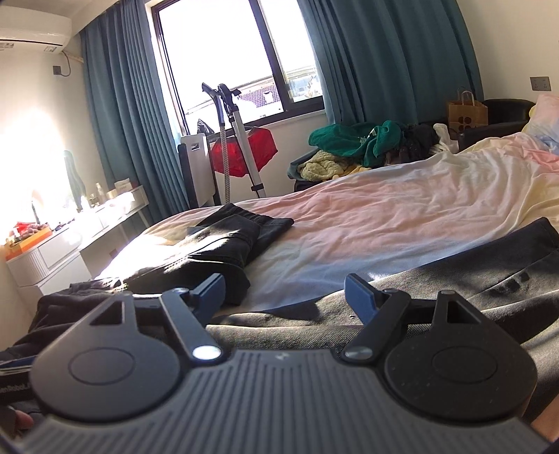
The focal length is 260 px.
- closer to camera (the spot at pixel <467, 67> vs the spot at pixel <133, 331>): the spot at pixel <133, 331>
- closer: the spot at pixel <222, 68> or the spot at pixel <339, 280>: the spot at pixel <339, 280>
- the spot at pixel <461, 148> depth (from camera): 997 millimetres
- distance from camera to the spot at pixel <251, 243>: 450 millimetres
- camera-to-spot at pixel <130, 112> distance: 1676 millimetres
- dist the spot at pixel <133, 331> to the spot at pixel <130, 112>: 2180 millimetres
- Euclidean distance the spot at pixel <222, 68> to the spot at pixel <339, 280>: 2010 millimetres
